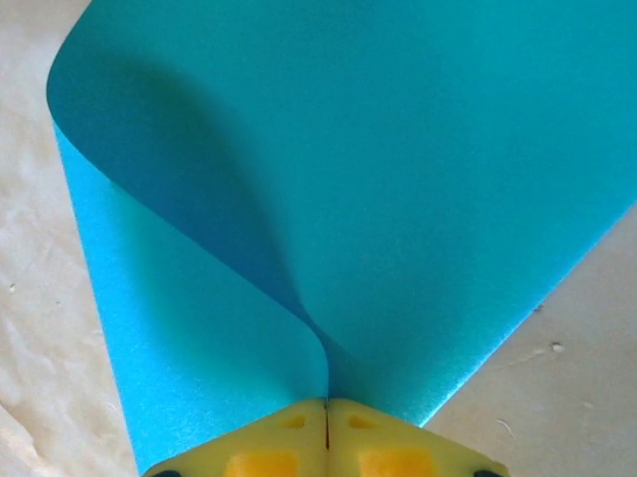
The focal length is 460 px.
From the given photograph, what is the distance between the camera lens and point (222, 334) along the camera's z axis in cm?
9.7

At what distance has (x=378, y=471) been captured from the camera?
71 millimetres

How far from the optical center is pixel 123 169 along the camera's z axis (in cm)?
10.2

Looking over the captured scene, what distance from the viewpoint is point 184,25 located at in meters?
0.089

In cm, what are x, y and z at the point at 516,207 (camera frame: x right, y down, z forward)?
(3.2, -0.5, 7.3)

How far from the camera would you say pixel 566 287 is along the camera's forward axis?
0.240ft

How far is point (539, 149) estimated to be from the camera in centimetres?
7.0

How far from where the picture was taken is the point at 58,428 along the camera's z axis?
127 mm

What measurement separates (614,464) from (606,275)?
0.107 feet

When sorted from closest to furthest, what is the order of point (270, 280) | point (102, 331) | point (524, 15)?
1. point (524, 15)
2. point (270, 280)
3. point (102, 331)

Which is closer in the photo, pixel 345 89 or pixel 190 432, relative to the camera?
pixel 345 89

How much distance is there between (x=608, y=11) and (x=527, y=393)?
0.199 feet

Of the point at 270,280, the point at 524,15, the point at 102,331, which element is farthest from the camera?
the point at 102,331

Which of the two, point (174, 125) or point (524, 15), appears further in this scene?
point (174, 125)

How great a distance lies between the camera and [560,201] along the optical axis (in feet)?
0.232

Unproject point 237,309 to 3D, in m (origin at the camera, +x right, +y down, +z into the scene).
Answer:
(-0.017, 0.015, 0.095)

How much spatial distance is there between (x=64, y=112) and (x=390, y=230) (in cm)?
8.0

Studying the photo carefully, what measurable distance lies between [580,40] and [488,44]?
0.50 inches

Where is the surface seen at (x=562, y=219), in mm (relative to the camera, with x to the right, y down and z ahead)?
(38, -3, 71)

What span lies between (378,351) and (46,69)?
97 mm

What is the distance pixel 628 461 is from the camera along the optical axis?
74mm

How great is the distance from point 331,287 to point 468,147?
0.035 meters
